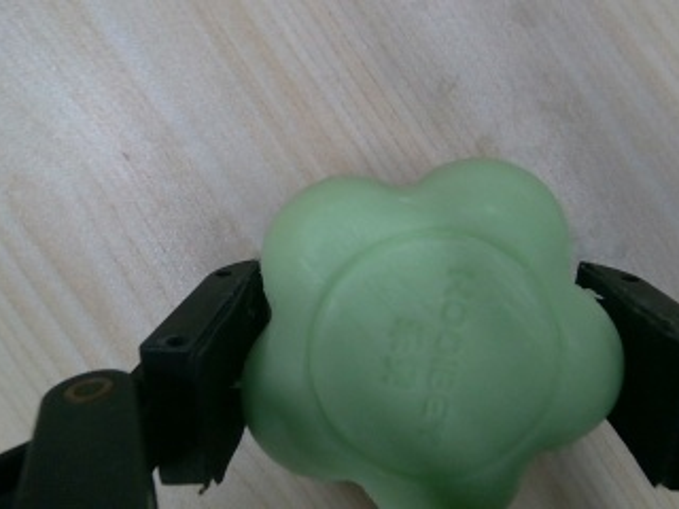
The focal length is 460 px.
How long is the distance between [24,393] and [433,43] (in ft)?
0.401

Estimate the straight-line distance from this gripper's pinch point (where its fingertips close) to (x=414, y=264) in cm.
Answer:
5.0

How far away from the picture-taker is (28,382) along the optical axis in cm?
11.1

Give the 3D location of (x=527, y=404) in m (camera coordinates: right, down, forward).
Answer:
(0.026, 0.021, 0.062)

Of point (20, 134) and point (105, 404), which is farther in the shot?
point (20, 134)

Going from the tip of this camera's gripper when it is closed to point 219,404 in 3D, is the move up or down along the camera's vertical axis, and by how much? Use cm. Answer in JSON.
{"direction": "down", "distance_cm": 1.6}

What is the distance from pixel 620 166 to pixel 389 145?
0.053 meters

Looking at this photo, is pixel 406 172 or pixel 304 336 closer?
pixel 304 336

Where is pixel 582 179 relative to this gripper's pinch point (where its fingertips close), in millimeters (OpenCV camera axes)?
(38, -24, -11)

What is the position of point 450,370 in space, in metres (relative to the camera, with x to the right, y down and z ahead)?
(0.015, 0.016, 0.062)

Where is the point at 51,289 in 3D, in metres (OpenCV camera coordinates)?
(-0.065, 0.008, 0.109)

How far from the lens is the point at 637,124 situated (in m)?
0.099

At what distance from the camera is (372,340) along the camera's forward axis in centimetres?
6.3

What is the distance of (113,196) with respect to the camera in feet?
0.349

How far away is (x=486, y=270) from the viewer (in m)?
0.061

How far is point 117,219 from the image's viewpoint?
10.7cm

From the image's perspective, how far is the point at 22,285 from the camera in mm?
109

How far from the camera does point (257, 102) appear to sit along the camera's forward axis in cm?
10.3

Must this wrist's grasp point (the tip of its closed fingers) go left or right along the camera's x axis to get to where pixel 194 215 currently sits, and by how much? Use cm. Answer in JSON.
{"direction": "left", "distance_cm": 4.9}

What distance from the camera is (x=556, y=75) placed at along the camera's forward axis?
99mm

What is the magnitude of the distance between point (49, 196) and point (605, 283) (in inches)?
4.60

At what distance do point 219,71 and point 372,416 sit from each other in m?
0.080

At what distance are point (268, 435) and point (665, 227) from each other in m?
0.097
